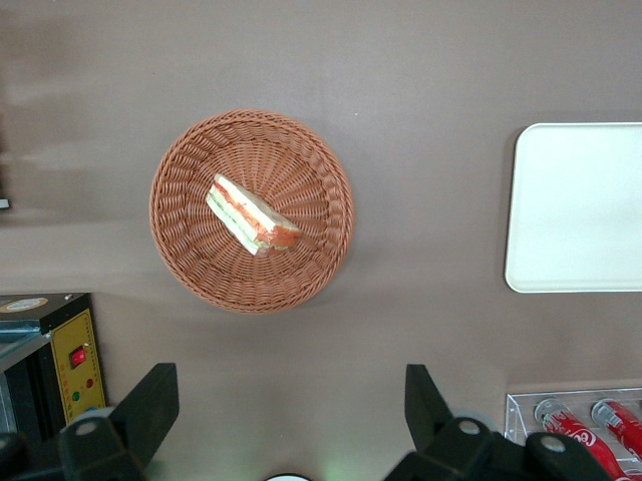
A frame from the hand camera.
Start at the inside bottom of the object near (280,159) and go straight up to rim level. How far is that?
41 mm.

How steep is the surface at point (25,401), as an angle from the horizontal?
8 degrees.

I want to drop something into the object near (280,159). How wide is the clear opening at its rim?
275 mm.

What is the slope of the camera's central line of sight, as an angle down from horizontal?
79 degrees.

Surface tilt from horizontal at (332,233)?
54 degrees.

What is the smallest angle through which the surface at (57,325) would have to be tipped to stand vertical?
0 degrees.

